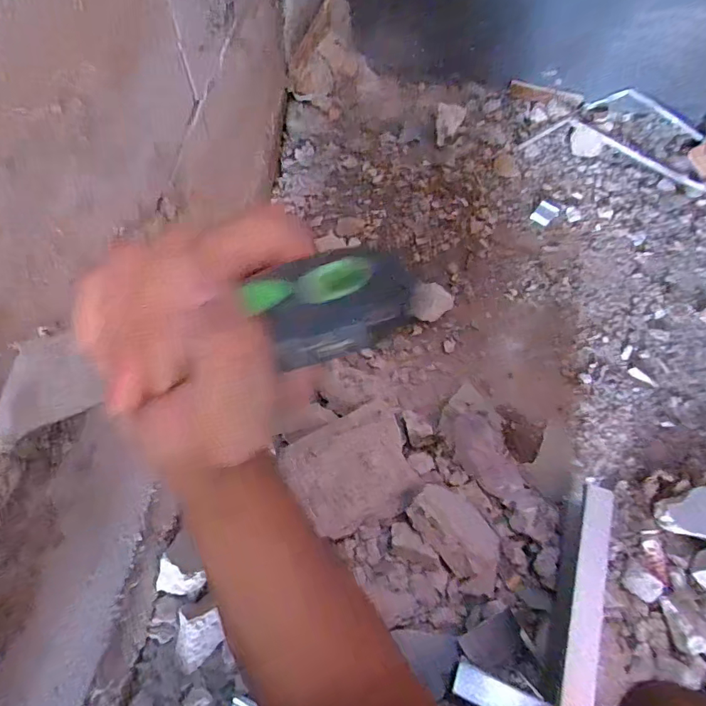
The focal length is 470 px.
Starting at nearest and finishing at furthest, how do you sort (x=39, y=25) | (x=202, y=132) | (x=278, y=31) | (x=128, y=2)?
(x=39, y=25)
(x=128, y=2)
(x=202, y=132)
(x=278, y=31)

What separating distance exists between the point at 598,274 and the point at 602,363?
0.182 meters

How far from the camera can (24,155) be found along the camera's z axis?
0.263 metres

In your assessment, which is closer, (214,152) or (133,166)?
(133,166)

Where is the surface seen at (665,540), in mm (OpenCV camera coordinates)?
(448, 268, 681)

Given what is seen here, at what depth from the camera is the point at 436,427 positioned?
2.319ft

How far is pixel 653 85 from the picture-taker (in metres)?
0.962

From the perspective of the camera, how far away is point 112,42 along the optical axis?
13.04 inches

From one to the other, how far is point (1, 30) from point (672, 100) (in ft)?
3.809

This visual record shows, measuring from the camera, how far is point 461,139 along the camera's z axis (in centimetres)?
96.0

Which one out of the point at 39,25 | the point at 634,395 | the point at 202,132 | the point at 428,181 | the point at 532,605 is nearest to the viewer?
the point at 39,25

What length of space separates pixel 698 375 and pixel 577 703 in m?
0.595

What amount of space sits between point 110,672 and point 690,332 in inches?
39.11

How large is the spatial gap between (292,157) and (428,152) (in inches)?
10.78

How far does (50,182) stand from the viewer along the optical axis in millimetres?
286

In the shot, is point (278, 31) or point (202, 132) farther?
point (278, 31)

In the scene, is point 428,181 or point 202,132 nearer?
point 202,132

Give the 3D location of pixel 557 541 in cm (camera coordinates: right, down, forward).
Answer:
(27.7, 25.5, 64.2)

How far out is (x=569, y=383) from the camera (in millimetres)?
798

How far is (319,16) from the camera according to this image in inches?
34.18

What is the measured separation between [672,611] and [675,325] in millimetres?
482

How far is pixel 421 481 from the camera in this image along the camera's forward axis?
668 mm

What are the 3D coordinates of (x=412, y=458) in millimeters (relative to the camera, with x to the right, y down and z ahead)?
(86, 152, 685)
